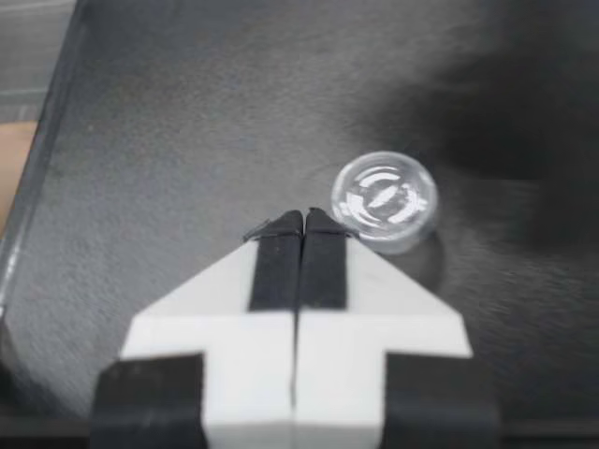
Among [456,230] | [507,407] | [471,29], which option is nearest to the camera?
[507,407]

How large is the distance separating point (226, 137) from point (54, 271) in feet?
0.377

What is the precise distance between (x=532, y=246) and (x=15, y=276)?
26.0 centimetres

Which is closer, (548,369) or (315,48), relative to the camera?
(548,369)

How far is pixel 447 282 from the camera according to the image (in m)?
0.262

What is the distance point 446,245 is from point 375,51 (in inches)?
4.82

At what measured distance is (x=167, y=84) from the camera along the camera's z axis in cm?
35.2

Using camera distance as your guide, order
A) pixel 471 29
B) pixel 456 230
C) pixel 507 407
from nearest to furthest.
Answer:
pixel 507 407 → pixel 456 230 → pixel 471 29

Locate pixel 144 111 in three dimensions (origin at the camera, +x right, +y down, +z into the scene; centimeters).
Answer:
(-8.8, -7.1, 34.7)

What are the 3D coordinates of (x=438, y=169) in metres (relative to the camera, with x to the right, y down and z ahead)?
(0.068, -0.031, 0.286)

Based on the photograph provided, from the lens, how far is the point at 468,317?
0.253 m

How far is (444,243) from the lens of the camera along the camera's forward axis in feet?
0.885

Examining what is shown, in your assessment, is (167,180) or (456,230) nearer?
(456,230)

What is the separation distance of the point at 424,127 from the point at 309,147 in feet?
0.193

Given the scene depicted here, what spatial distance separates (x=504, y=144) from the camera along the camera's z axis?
0.933 ft

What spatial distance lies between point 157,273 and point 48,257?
6.7 centimetres

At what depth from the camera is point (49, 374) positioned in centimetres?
28.7

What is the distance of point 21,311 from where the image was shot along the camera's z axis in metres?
0.306

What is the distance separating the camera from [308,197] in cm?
29.6

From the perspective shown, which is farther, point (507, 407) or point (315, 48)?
point (315, 48)

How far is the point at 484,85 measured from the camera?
30.1cm

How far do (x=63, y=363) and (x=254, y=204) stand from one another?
121mm

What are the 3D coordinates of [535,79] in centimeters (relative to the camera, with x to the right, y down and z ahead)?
(11.9, -7.6, 29.6)
